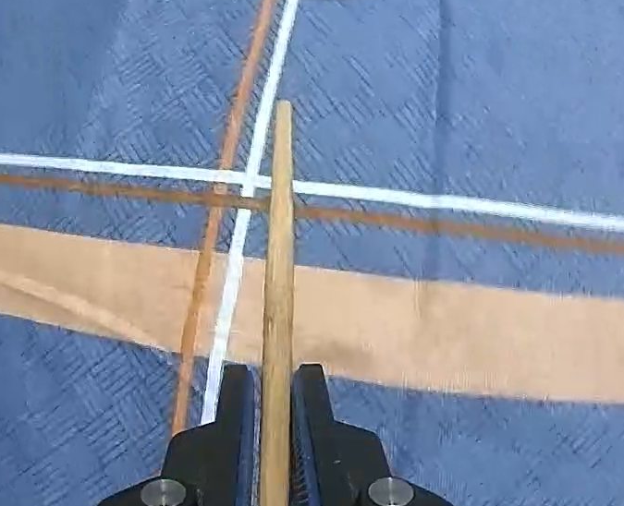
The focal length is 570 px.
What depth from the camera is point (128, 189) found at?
147 millimetres

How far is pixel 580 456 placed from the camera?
0.398ft

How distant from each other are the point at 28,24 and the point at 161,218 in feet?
0.304

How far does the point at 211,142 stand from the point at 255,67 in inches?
1.02

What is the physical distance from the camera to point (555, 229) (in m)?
0.136

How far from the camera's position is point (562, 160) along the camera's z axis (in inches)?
5.53

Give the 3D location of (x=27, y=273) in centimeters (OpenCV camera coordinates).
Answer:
(-7.8, 0.6, 14.3)

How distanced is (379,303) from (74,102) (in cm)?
10.6

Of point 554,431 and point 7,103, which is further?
point 7,103

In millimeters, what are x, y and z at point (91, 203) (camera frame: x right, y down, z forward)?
(-60, -13, 147)

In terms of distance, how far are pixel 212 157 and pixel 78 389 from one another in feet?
0.231

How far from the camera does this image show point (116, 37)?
0.161 m

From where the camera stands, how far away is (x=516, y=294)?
133 millimetres

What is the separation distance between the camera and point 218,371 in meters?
0.133

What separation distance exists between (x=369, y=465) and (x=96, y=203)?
10.3cm

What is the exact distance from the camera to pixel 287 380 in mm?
129

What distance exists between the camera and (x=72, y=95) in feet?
0.513

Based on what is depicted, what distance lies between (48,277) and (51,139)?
0.138ft

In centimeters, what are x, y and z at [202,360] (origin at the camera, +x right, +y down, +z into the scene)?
(-2.6, 2.6, 13.4)

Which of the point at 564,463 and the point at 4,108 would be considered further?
the point at 4,108

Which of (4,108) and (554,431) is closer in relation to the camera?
(554,431)
